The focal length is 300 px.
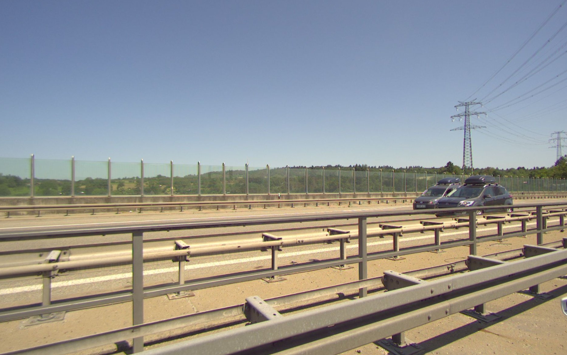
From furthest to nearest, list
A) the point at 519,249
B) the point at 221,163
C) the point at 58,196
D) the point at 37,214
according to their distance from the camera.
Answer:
the point at 221,163, the point at 58,196, the point at 37,214, the point at 519,249

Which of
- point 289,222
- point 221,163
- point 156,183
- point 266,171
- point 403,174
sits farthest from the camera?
point 403,174

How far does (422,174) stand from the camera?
37418 mm

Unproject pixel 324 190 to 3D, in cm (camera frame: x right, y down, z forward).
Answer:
(400, 124, 2921)

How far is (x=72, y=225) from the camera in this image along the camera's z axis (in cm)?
1279

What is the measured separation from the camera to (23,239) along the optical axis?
893cm

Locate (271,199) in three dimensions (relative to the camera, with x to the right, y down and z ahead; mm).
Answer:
(-970, 1699, 24781)

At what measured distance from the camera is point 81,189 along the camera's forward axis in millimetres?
19271

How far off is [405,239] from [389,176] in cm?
2766

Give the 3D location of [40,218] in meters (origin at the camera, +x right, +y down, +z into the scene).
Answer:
(-13.40, 2.17, 16.58)

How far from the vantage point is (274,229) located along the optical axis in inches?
425

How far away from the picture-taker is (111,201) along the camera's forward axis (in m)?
19.0

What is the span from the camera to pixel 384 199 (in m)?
33.4

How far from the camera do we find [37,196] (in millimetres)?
18116

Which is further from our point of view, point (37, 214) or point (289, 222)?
point (37, 214)

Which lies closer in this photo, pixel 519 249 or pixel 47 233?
pixel 519 249

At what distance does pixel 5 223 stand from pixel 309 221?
14321 mm

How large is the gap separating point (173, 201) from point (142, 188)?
7.99 feet

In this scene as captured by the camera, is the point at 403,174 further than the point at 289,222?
Yes

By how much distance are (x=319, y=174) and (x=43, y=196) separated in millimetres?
21245

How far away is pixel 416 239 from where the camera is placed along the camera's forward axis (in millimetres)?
8027

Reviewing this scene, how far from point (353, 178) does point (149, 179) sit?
765 inches

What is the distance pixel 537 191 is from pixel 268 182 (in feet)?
168
